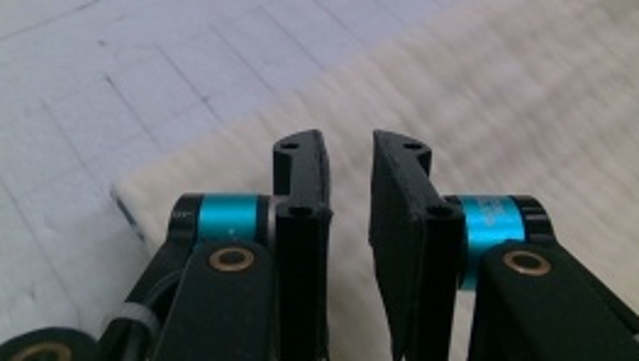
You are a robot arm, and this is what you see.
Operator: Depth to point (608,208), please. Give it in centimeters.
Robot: 15.3 centimetres
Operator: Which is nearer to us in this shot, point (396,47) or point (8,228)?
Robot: point (8,228)
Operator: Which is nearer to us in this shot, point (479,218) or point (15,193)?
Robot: point (479,218)
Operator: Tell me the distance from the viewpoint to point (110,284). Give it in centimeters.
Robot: 12.7 centimetres
